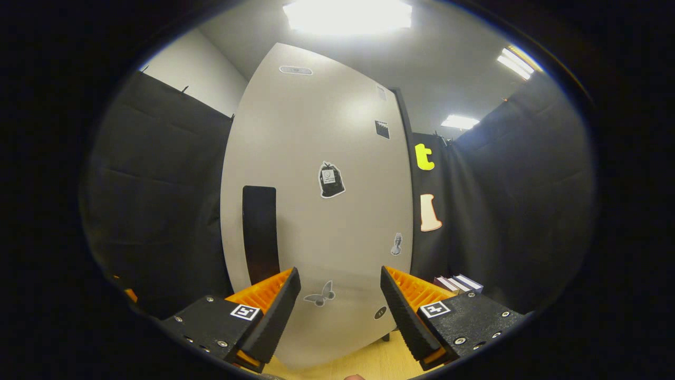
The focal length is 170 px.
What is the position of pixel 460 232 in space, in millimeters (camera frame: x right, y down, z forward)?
(819, 292, 880)

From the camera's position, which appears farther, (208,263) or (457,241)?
(457,241)

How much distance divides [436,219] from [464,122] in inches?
98.52

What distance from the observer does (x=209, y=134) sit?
32.67 inches

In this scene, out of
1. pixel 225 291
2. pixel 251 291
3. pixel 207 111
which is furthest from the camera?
pixel 207 111

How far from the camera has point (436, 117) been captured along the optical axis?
7.882 ft

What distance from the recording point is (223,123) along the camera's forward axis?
889 mm

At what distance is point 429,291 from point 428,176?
1.228 meters

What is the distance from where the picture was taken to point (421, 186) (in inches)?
43.09

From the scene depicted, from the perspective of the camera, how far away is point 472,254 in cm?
73.4

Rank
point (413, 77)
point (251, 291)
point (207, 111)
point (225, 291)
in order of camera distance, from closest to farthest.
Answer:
point (251, 291) → point (225, 291) → point (207, 111) → point (413, 77)

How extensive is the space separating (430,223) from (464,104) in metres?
2.548

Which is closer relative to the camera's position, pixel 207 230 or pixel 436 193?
pixel 207 230

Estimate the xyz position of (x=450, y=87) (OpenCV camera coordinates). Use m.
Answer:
(1.676, -1.782, 1.582)

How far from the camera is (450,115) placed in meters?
2.213

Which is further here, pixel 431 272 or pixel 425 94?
pixel 425 94

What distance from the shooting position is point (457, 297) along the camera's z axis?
0.206 feet

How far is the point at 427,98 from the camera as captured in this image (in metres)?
1.982

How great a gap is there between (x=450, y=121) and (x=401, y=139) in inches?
125.33

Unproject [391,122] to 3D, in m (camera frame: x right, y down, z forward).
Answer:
(0.119, -0.181, 0.331)

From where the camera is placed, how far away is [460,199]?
963 millimetres

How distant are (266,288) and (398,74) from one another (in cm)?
262.6

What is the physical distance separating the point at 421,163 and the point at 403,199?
1.033 meters
